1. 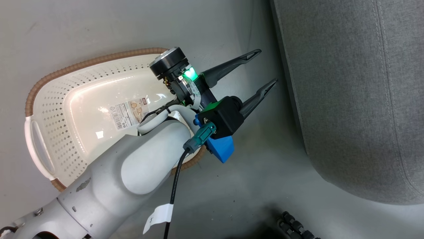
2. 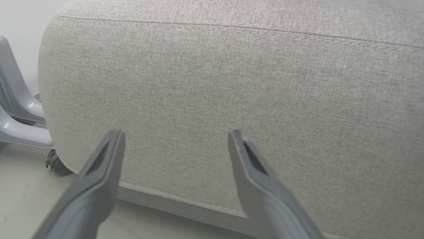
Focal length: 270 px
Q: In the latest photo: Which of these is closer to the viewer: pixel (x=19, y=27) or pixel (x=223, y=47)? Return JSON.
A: {"estimate": "pixel (x=223, y=47)"}
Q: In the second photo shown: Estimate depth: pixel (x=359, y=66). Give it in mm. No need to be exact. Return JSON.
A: {"estimate_mm": 226}
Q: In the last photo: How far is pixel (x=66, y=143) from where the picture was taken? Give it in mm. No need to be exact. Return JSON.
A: {"estimate_mm": 341}
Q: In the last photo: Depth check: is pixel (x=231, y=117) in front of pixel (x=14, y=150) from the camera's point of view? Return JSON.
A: {"estimate": true}
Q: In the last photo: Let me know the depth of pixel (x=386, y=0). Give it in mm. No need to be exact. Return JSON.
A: {"estimate_mm": 255}
